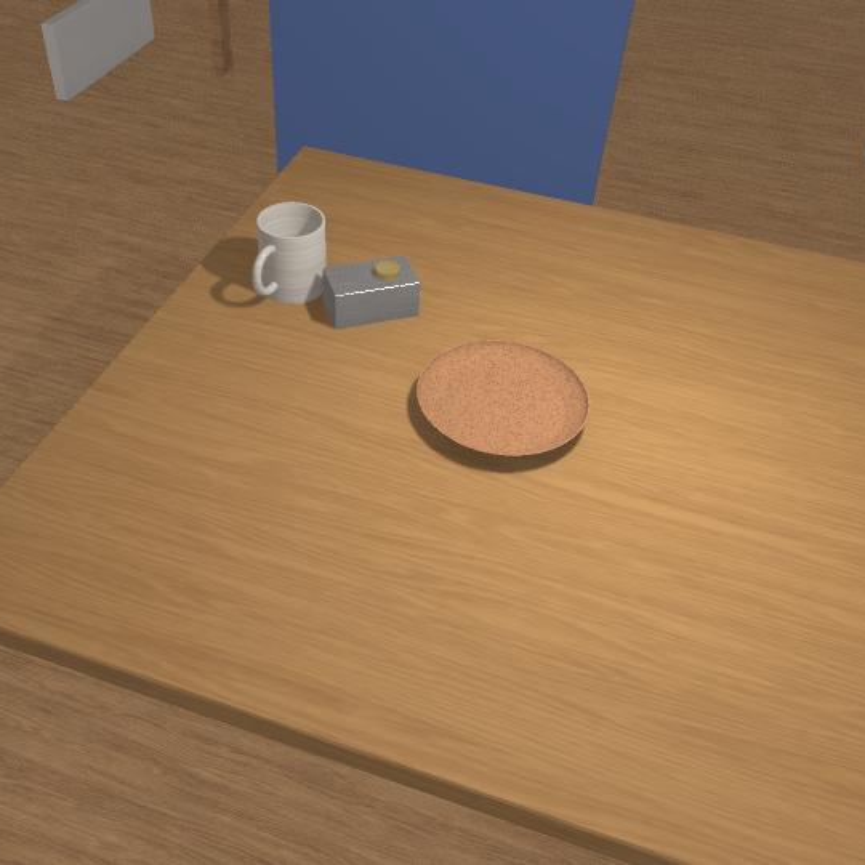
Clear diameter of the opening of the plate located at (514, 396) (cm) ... 18
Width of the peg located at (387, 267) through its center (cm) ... 3
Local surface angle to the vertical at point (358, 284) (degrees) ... 88
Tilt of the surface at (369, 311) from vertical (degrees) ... 0
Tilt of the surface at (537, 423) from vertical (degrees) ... 90
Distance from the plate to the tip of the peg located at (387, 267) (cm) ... 1
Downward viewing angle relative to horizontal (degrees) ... 44
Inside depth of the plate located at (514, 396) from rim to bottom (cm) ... 2
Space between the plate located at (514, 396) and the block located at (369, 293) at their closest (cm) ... 9
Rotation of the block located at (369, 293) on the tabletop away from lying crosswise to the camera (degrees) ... 20
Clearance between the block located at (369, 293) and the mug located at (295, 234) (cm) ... 1
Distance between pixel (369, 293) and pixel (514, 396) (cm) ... 20
